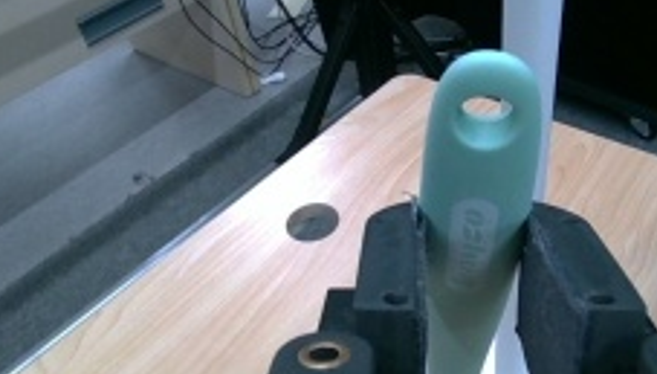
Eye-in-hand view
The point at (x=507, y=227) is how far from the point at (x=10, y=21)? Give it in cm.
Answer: 146.7 centimeters
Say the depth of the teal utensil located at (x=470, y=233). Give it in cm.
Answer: 10.3 centimeters
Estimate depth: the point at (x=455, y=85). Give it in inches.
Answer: 3.5 inches
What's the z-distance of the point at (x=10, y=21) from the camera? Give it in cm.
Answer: 136.8 centimeters
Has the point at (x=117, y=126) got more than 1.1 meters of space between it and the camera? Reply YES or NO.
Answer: YES
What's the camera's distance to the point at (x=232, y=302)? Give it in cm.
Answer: 53.6 centimeters
